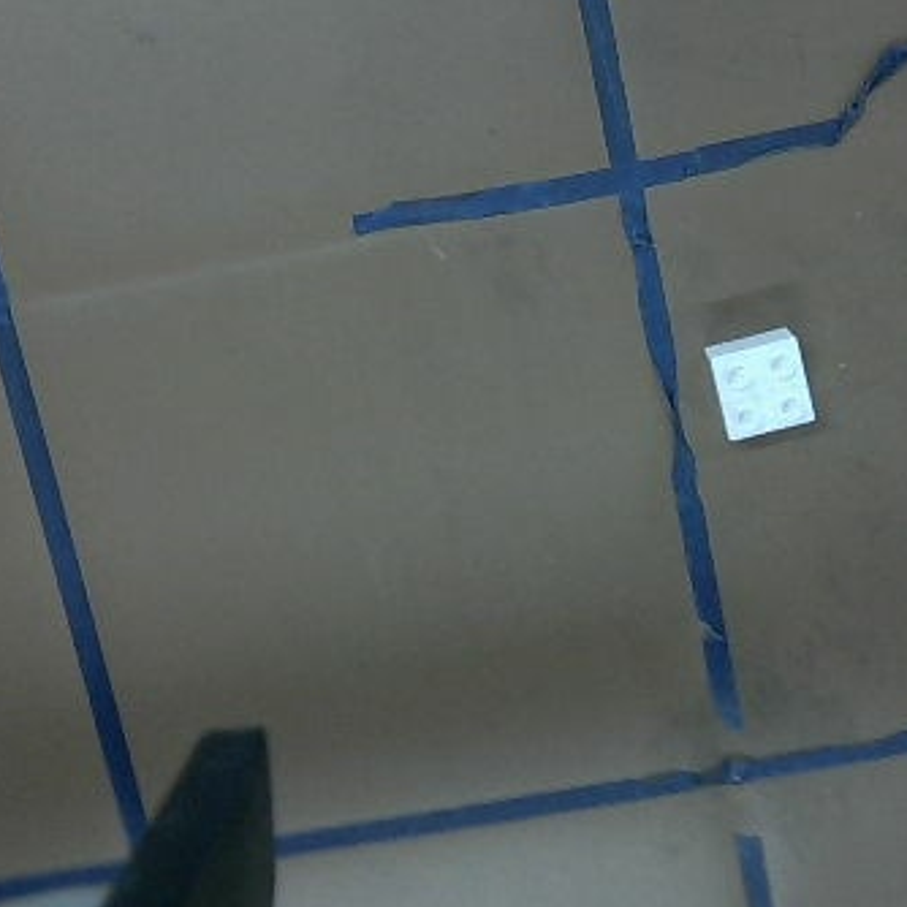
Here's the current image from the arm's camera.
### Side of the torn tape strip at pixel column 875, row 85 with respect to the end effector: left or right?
Confirmed: right.

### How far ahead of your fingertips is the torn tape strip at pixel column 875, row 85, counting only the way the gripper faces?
12.0 in from the fingertips.

